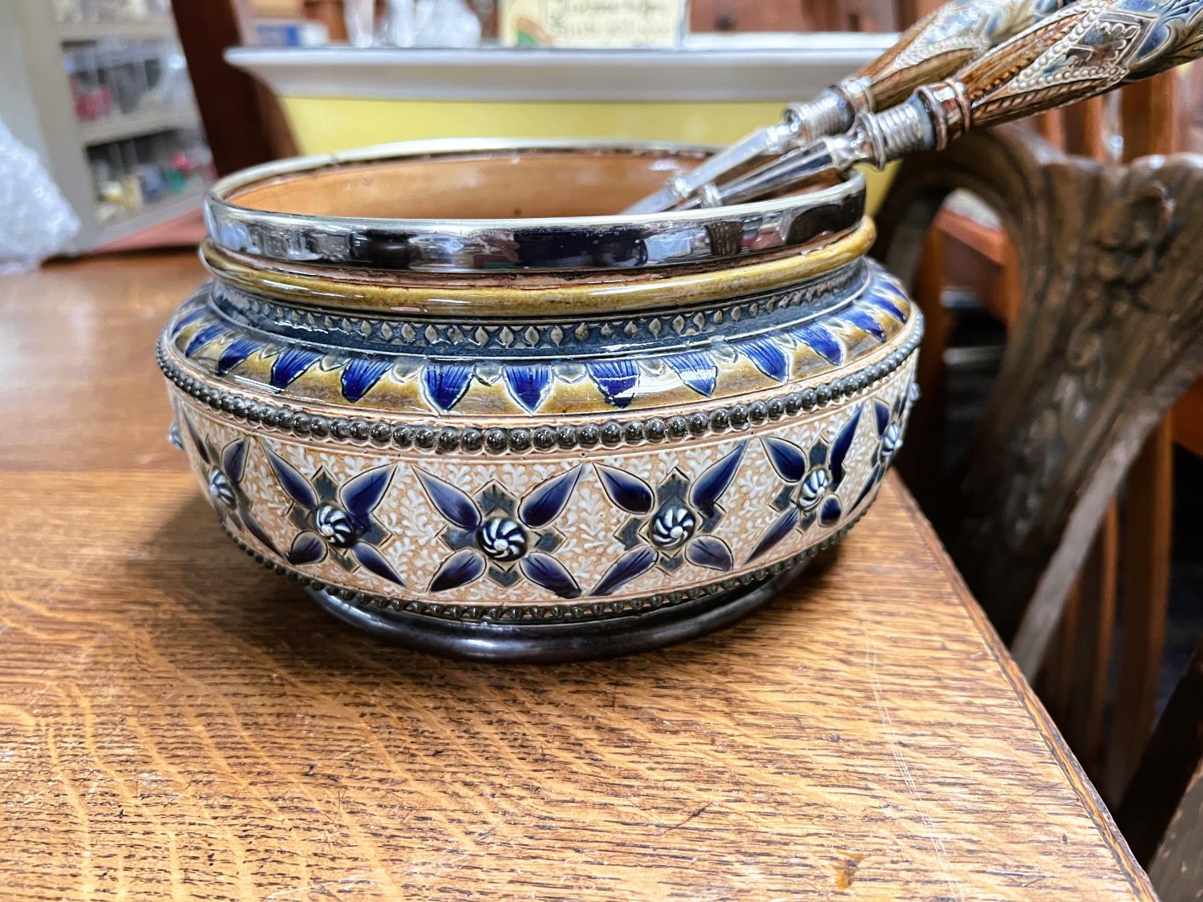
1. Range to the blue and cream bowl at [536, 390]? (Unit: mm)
Approx. 365mm.
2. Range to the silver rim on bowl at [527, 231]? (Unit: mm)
Approx. 362mm.
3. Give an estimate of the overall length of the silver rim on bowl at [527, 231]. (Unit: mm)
Approx. 201mm.
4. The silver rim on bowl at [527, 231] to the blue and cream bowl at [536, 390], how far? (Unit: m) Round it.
Approx. 0.05m.
